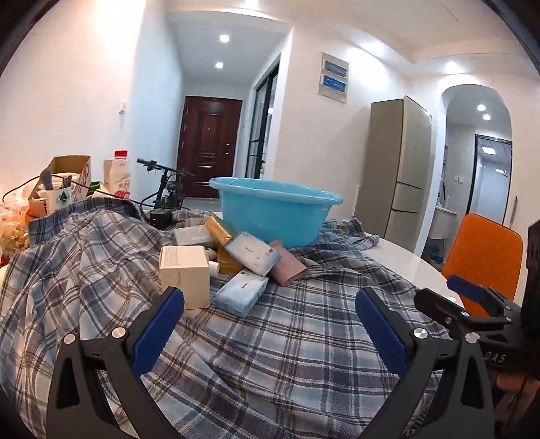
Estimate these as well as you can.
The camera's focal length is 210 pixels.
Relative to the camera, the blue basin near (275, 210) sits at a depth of 361 millimeters.
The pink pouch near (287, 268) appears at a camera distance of 312 millimeters.
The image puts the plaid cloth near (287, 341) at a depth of 195 millimeters.
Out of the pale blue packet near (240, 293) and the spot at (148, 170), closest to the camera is the pale blue packet near (240, 293).
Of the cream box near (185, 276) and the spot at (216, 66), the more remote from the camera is the spot at (216, 66).
